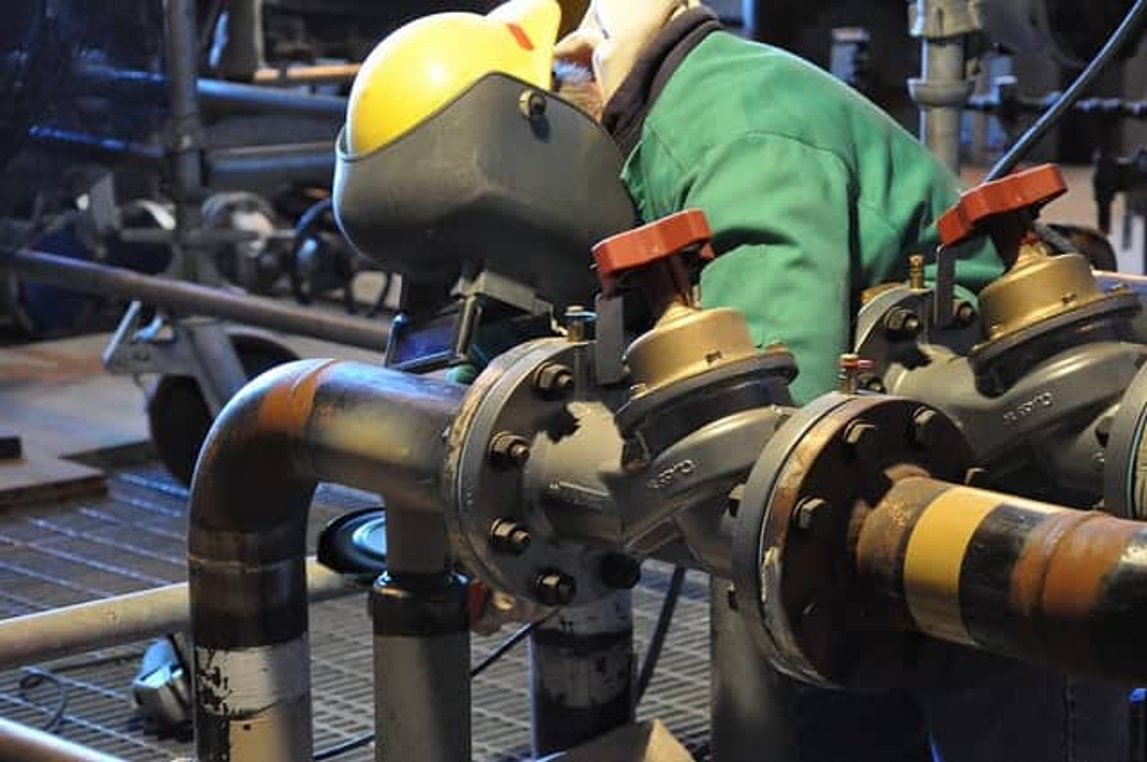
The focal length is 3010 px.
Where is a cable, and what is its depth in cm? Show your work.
Location: (658, 635)
Opposite edges: (635, 705), (681, 567)
Apparent size = sqrt((681 - 635)^2 + (705 - 567)^2) = 145 px
Physical size: about 18.4 cm
Distance = focal length * physical size / apparent size = 3010 * 18.4 / 145 = 382.0 cm
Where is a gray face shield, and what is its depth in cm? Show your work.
Location: (484, 217)
Opposite edges: (388, 350), (588, 117)
Apparent size = sqrt((588 - 388)^2 + (350 - 117)^2) = 307 px
Physical size: about 29.7 cm
Distance = focal length * physical size / apparent size = 3010 * 29.7 / 307 = 291.2 cm
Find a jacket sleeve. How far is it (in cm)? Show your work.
Location: (778, 244)
Opposite edges: (735, 140), (832, 384)
Apparent size = sqrt((832 - 735)^2 + (384 - 140)^2) = 263 px
Physical size: about 24.3 cm
Distance = focal length * physical size / apparent size = 3010 * 24.3 / 263 = 278.1 cm
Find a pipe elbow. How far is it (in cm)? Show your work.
Location: (258, 456)
Opposite edges: (194, 551), (303, 361)
Apparent size = sqrt((303 - 194)^2 + (551 - 361)^2) = 219 px
Physical size: about 20.0 cm
Distance = focal length * physical size / apparent size = 3010 * 20.0 / 219 = 274.9 cm
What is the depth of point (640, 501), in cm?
248.3
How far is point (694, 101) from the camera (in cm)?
294.6
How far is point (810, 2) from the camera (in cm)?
563.6
